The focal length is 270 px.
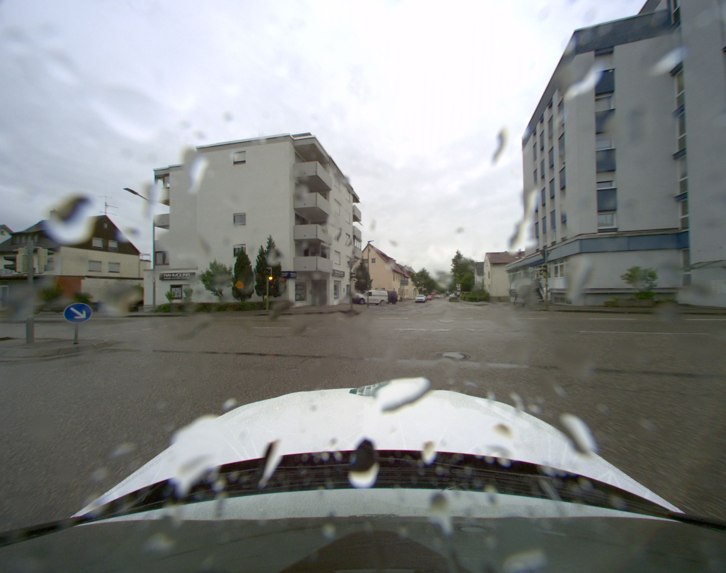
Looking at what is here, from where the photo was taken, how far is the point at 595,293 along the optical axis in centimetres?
1923

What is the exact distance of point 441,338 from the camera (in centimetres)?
779

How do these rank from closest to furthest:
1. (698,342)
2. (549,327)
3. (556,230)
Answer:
(698,342) < (549,327) < (556,230)

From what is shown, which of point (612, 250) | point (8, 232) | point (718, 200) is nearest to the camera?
point (718, 200)

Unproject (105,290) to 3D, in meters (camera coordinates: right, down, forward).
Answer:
(-28.41, 0.58, 29.38)

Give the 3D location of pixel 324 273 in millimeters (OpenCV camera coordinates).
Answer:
(-4330, -1156, 26998)

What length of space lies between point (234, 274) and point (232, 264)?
181 inches

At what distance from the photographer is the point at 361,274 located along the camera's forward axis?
3581 centimetres

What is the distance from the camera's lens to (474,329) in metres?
9.03

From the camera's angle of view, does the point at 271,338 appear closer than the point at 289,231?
Yes

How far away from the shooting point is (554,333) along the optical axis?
7.98 metres

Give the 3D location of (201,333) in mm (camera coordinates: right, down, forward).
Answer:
(-6236, 1795, 10147)

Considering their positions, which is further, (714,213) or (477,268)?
(477,268)

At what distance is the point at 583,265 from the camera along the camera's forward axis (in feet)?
64.0

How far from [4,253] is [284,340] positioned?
43576mm

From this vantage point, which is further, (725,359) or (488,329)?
(488,329)

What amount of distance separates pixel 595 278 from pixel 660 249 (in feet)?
13.6

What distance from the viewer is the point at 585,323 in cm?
977

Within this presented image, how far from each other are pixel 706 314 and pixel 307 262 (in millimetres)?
23101

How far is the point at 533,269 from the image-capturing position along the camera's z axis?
31.2 metres

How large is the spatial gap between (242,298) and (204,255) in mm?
7805

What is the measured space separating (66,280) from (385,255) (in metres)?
44.2

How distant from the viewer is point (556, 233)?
24.6 meters
